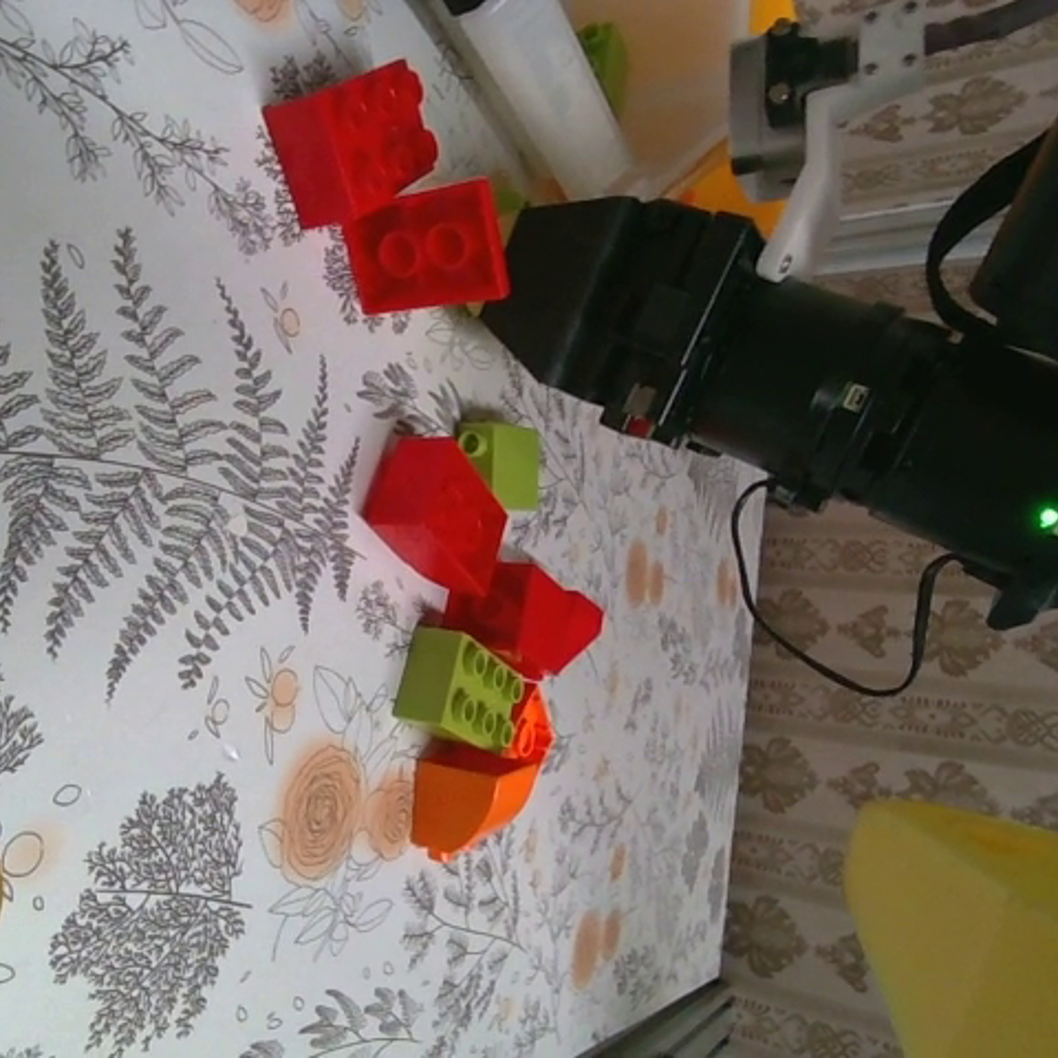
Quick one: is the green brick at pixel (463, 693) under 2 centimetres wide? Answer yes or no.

No

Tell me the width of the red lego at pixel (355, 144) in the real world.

To fit around the red lego at pixel (355, 144), the fingers should spread 3.1 centimetres.

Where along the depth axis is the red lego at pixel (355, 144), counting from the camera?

Seen from the camera, the red lego at pixel (355, 144) lies at a depth of 22.5 centimetres.

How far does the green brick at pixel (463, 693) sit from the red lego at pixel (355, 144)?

The actual distance between the red lego at pixel (355, 144) and the green brick at pixel (463, 693) is close to 16.7 centimetres.

